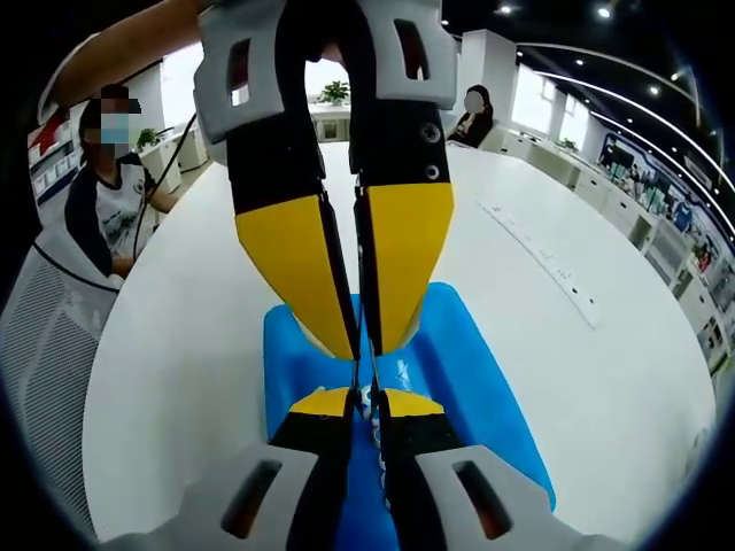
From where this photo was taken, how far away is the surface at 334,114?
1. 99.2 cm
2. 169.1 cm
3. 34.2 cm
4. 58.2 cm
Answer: 2
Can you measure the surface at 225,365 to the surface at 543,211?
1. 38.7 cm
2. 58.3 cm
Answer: 2
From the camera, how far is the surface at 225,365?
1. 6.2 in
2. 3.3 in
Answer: 1
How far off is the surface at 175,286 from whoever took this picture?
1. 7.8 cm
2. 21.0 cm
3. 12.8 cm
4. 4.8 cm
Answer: 2
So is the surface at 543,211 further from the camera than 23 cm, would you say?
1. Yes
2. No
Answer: 1
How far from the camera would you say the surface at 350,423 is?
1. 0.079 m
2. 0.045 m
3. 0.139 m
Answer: 1
